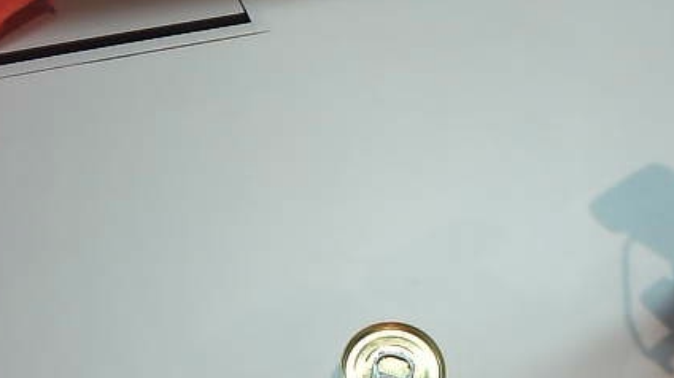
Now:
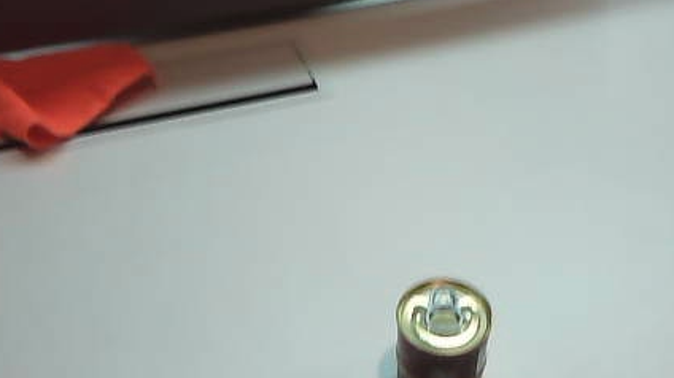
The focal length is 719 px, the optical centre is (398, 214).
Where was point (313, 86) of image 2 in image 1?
[245, 17]
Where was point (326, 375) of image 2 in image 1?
out of view
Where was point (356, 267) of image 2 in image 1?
[293, 247]
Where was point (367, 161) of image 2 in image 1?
[308, 114]
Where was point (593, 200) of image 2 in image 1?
[563, 169]
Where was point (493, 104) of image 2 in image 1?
[453, 47]
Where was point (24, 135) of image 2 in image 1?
out of view
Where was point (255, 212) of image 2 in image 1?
[173, 175]
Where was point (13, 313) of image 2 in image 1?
out of view
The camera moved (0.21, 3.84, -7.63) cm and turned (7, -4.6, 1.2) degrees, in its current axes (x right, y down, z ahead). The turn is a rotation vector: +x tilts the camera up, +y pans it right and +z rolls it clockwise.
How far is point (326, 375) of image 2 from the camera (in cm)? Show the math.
Same point in image 1: out of view, so can't triangulate
Depth by eye: about 46.1 cm
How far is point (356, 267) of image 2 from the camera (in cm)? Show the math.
Same point in image 1: (293, 247)
Lens distortion: small
With the camera's turn undone = (293, 247) rotated by (-7, 4.6, -1.2) degrees = (352, 337)
Parallax in y = 337 - 267 = 70 px
Pixels from centre = 337 - 214 = 123 px
Depth = (focal length * move down - pixels from centre * move ahead) / parallax = (719 * 3.84 - 123 * (-7.63)) / 70 = (2760.96 - (-938.49)) / 70 = 3699.45 / 70 = 52.8 cm
